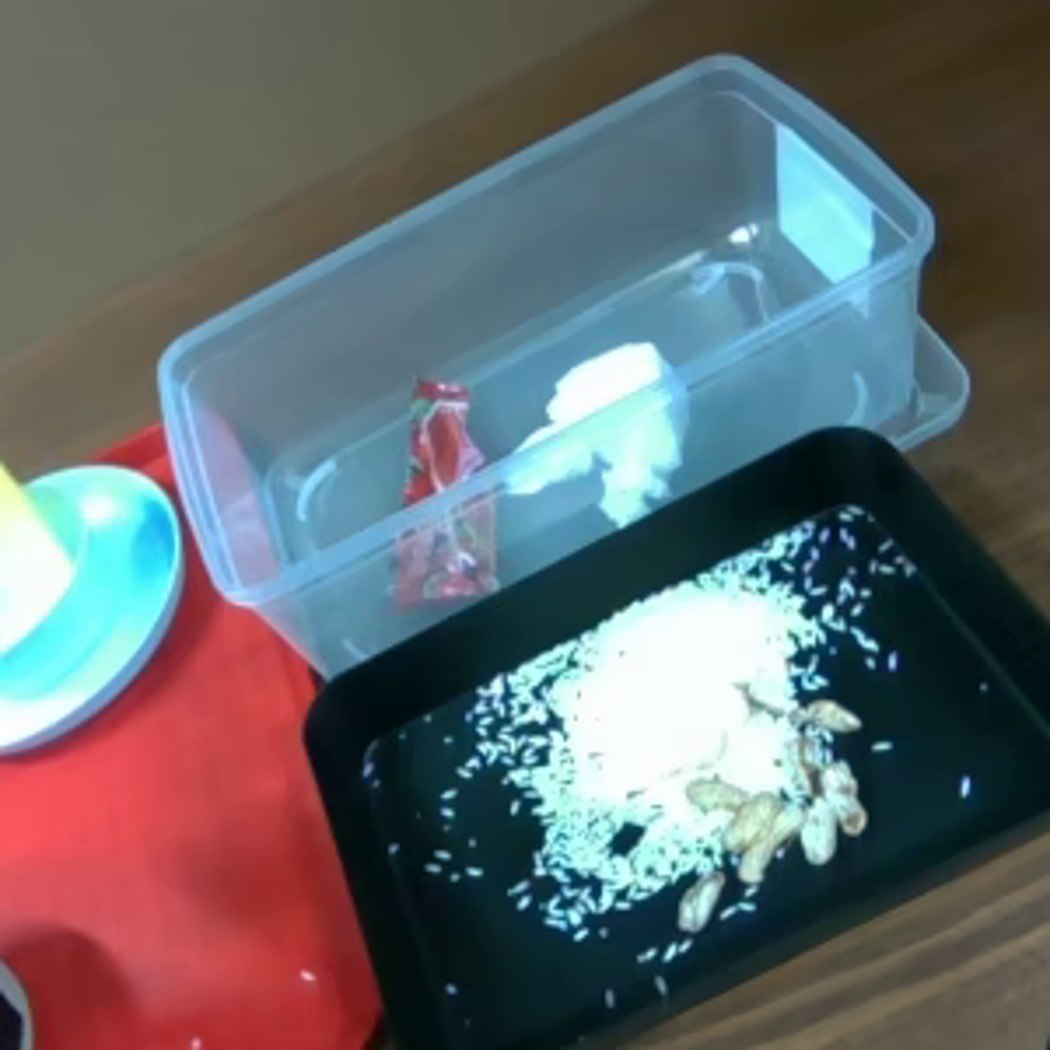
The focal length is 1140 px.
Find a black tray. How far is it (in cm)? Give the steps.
Location: (988, 712)
Endpoints: (362, 915), (1016, 588)
Size in pixels = sqrt((1016 - 362)^2 + (915 - 588)^2) = 731 px
Actual size: about 26.9 cm
Depth = focal length * actual size / size in pixels = 1140 * 26.9 / 731 = 42.0 cm
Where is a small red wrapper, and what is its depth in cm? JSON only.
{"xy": [446, 554], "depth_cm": 46.0}
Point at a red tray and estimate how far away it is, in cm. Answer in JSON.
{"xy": [148, 859], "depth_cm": 50.6}
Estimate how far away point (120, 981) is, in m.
0.477
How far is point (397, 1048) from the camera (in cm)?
39.0
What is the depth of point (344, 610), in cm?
46.6
